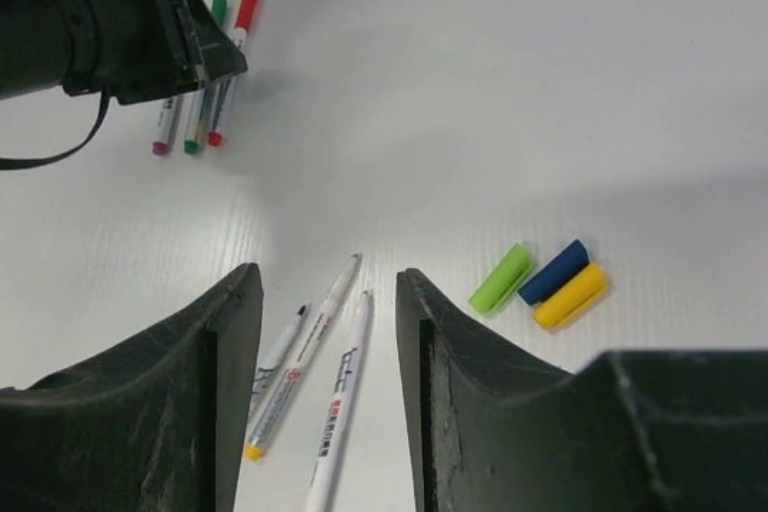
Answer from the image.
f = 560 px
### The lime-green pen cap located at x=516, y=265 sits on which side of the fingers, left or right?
right

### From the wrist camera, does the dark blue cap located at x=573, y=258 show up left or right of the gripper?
right

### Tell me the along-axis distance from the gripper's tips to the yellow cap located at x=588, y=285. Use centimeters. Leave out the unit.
6.9

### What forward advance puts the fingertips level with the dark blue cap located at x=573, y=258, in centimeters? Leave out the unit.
8.3

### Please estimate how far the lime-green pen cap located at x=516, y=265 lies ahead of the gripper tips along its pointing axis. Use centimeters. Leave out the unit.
8.6

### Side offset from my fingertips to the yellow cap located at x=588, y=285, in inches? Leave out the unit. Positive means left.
-4.8

